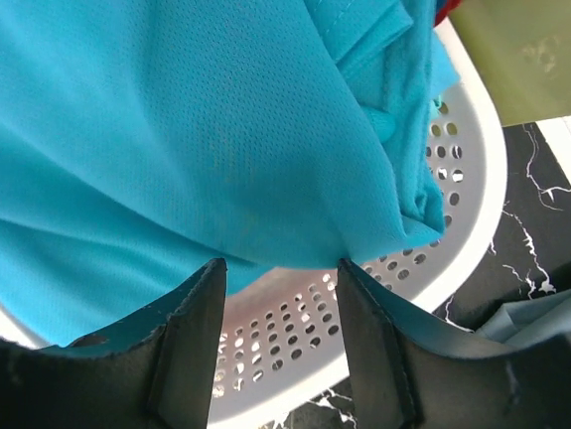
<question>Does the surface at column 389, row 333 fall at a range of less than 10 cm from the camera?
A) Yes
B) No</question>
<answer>A) Yes</answer>
